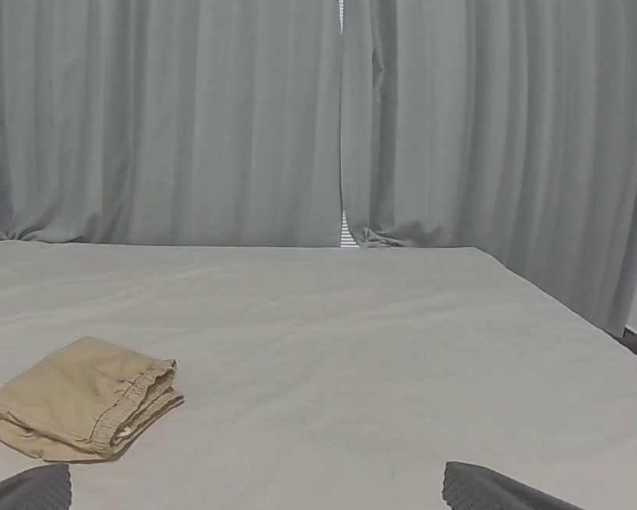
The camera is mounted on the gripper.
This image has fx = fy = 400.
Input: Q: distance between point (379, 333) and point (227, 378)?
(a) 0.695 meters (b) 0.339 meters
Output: b
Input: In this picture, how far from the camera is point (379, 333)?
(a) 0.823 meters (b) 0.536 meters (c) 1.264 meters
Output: a
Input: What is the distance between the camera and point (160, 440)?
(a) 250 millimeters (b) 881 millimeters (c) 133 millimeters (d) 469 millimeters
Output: d
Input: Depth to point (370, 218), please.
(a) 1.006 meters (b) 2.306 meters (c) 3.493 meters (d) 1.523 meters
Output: d
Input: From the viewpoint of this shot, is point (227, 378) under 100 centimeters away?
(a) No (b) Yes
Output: b
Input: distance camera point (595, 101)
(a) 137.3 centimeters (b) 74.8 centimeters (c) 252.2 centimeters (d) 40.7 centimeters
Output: a
